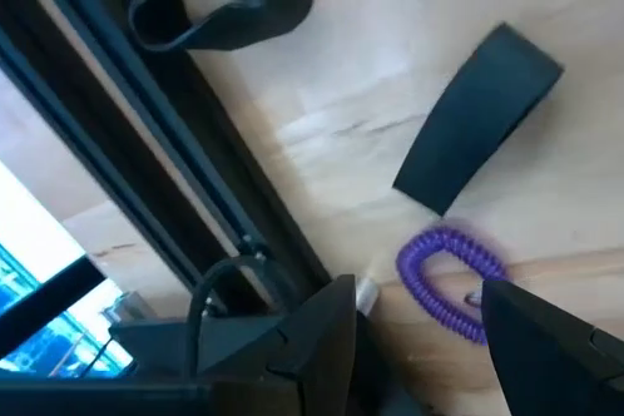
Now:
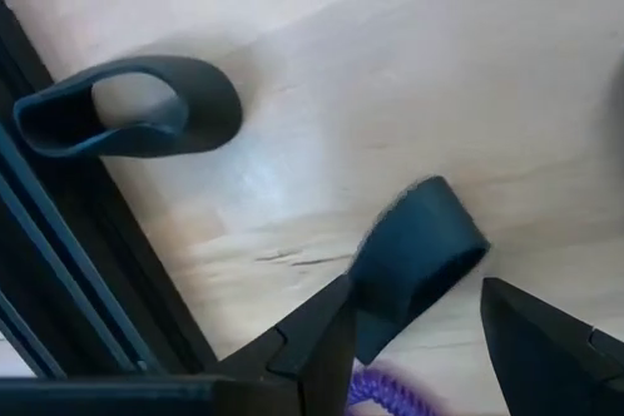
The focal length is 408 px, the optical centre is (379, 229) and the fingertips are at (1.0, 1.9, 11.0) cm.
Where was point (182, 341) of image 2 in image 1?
[277, 220]
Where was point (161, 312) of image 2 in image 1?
[256, 193]
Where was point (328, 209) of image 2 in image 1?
[399, 74]
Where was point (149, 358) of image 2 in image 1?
[253, 232]
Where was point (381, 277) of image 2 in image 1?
[451, 134]
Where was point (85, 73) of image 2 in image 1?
out of view
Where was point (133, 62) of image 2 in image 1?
out of view
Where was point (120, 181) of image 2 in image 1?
[211, 77]
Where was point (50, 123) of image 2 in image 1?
[155, 20]
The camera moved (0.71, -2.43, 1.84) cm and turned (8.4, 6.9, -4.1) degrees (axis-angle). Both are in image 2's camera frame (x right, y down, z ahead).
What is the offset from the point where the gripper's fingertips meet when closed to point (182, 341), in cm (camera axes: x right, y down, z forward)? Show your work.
In image 1: (277, 220)
Lens distortion: small
Without the rotation = (277, 220) rotated by (-8.4, -6.9, 4.1) degrees = (221, 271)
Shift in y = 271 - 341 = -70 px
Pixels from centre = 271 - 229 = 42 px
Depth = (focal length · move down - pixels from centre · move ahead) / shift = (408 · (-2.43) - 42 · 1.84) / (-70) = (-991.44 - 77.28) / (-70) = -1068.72 / (-70) = 15.3 cm
Right of the camera = (x - centre x) · depth / focal length = (182 - 379) · 15.3 / 408 = -7.4 cm
Down from the camera = (y - centre y) · depth / focal length = (341 - 229) · 15.3 / 408 = 4.2 cm
From the fingertips = (right, down, depth) - fingertips = (-7.4, 4.2, 15.3) - (1.0, 1.9, 11.0) = (-8.4, 2.3, 4.3) cm
Is that point where the fingertips would close? no
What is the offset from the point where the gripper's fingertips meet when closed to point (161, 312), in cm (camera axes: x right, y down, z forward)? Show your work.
In image 1: (256, 193)
Lens distortion: small
Without the rotation = (256, 193) rotated by (-8.4, -6.9, 4.1) degrees = (202, 242)
Shift in y = 242 - 312 = -70 px
Pixels from centre = 242 - 229 = 13 px
Depth = (focal length · move down - pixels from centre · move ahead) / shift = (408 · (-2.43) - 13 · 1.84) / (-70) = (-991.44 - 23.92) / (-70) = -1015.36 / (-70) = 14.5 cm
Right of the camera = (x - centre x) · depth / focal length = (161 - 379) · 14.5 / 408 = -7.7 cm
Down from the camera = (y - centre y) · depth / focal length = (312 - 229) · 14.5 / 408 = 2.9 cm
From the fingertips = (right, down, depth) - fingertips = (-7.7, 2.9, 14.5) - (1.0, 1.9, 11.0) = (-8.7, 1.0, 3.5) cm
Is that point where the fingertips would close? no
